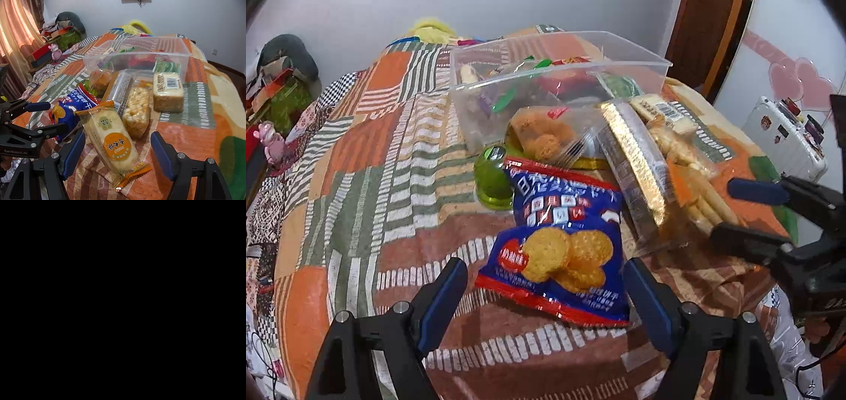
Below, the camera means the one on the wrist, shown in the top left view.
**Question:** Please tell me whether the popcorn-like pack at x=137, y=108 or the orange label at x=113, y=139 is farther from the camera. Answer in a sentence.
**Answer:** Ranking the popcorn-like pack at x=137, y=108 and the orange label at x=113, y=139 by depth, the farther comes out as the popcorn-like pack.

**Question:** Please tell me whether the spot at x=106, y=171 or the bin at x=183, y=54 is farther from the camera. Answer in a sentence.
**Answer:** Ranking the spot at x=106, y=171 and the bin at x=183, y=54 by depth, the farther comes out as the bin at x=183, y=54.

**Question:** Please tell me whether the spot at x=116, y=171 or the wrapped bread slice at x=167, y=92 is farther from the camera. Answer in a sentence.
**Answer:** Ranking the spot at x=116, y=171 and the wrapped bread slice at x=167, y=92 by depth, the farther comes out as the wrapped bread slice at x=167, y=92.

